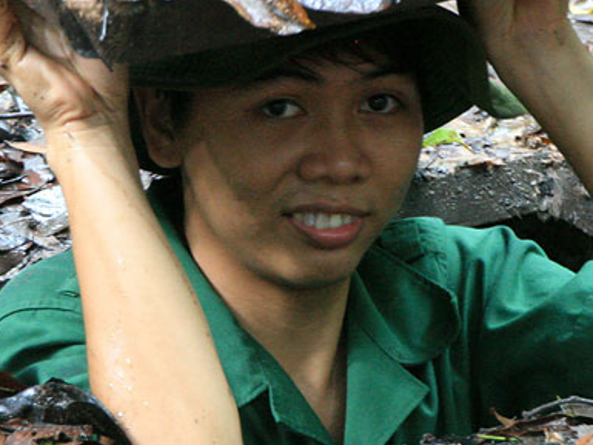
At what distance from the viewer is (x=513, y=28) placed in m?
4.55

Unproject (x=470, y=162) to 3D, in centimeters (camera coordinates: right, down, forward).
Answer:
(44, -15, 655)

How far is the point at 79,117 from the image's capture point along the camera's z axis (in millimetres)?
4232

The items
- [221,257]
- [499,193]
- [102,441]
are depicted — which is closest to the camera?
[102,441]

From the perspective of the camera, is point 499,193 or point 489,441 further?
point 499,193

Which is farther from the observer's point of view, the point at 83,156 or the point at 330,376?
the point at 330,376

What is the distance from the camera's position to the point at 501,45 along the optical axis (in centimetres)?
456

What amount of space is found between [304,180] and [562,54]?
0.53 m

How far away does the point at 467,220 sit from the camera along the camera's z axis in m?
6.74

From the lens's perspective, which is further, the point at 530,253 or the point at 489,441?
the point at 530,253

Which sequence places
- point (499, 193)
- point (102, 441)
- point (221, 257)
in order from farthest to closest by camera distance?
point (499, 193) → point (221, 257) → point (102, 441)

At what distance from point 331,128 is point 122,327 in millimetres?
571

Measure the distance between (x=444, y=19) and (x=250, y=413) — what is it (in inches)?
32.5

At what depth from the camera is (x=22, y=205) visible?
6.12 metres

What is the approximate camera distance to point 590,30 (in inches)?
292

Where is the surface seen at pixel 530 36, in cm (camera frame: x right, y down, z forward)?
(41, -33, 455)

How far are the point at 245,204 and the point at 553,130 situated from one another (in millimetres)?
609

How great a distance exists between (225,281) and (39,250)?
114cm

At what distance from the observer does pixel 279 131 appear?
4.40 metres

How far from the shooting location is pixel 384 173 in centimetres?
455

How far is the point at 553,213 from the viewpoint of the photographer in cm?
667

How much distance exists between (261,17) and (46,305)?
161cm

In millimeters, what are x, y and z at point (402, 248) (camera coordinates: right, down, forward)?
(224, 55, 5468)
